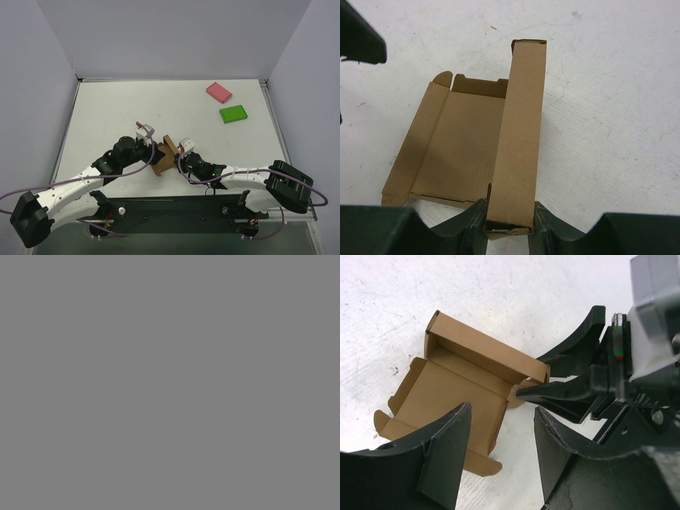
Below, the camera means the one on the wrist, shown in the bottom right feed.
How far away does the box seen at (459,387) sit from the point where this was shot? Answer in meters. The depth is 0.268 meters.
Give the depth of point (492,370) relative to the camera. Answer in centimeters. Its depth is about 26.2 centimeters.
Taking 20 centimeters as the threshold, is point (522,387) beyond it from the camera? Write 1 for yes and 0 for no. 1
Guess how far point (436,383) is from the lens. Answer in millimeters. Around 261 millimeters.
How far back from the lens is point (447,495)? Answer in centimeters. Maybe 9.6 centimeters.
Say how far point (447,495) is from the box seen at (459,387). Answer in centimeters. Roughly 18.2 centimeters.
